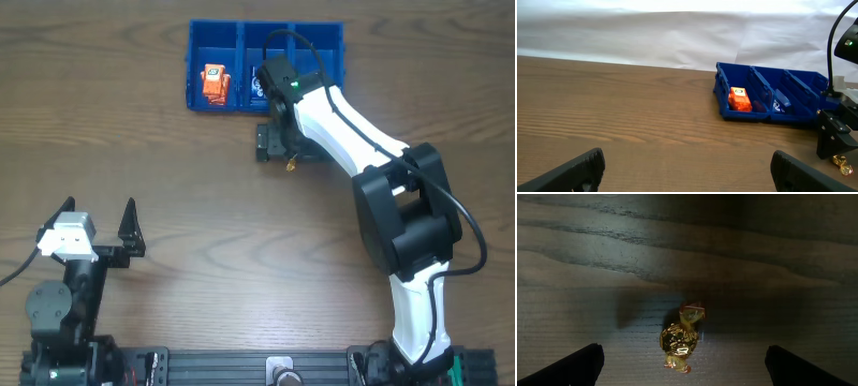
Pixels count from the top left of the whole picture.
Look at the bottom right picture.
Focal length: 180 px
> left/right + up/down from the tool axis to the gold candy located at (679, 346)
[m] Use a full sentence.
The planar move that aligns the end effector with the gold candy located at (679, 346) is 0.004 meters to the left and 0.001 meters down.
